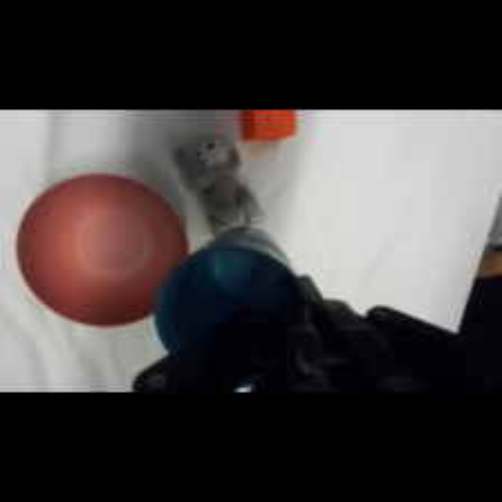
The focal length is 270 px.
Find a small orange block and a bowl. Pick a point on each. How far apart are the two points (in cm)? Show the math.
Small orange block: at (256, 124), depth ≈ 32.2 cm
Bowl: at (97, 249), depth ≈ 34.9 cm
Offset in the image plane ≈ 25.3 cm
Depth offset = 34.9 - 32.2 = 2.7 cm
Total distance = sqrt(offset in the image plane^2 + depth offset^2) = sqrt(25.3^2 + 2.7^2) = 25.4 cm
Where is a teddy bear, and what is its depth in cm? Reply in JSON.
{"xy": [207, 169], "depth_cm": 32.2}
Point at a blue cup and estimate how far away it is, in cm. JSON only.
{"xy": [243, 270], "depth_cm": 20.0}
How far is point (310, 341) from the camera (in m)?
0.088
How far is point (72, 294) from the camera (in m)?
0.328
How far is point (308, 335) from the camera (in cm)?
9.1
